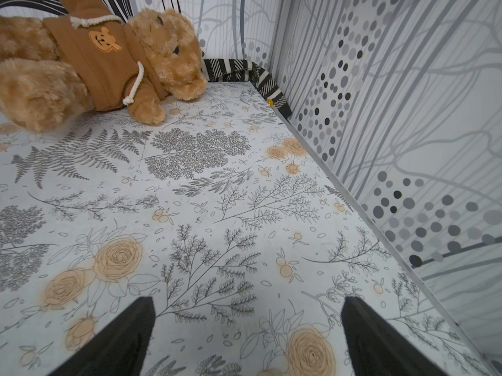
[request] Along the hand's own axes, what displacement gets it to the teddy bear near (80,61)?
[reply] Move 22.1 cm to the left, 10.2 cm up and 24.8 cm forward.
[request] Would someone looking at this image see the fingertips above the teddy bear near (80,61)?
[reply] No.
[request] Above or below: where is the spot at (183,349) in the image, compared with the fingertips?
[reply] In the image, the spot at (183,349) is below the fingertips.
